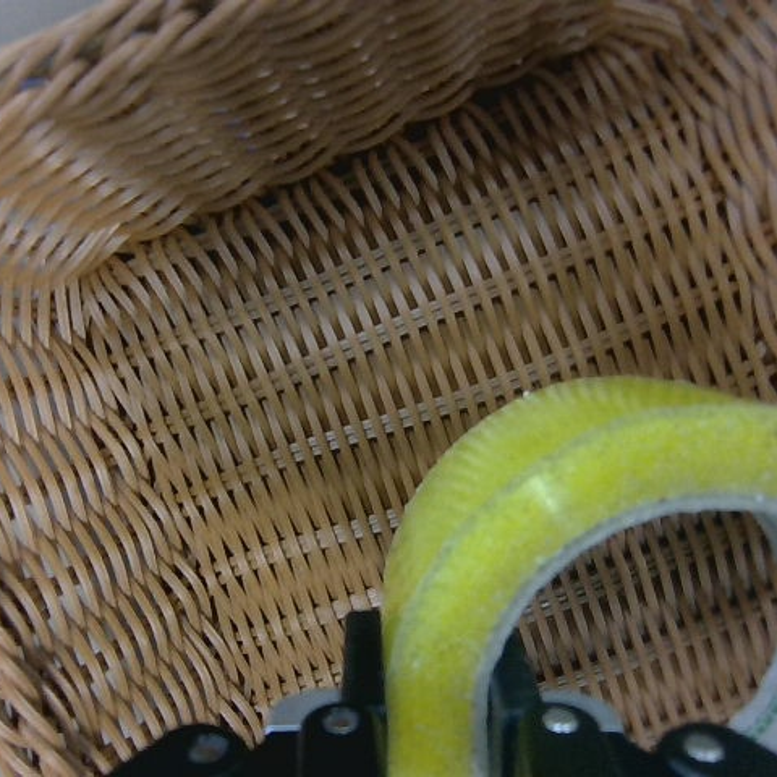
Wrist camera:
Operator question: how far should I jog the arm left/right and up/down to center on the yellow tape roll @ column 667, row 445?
Right: 3.9 cm / up: 5.1 cm.

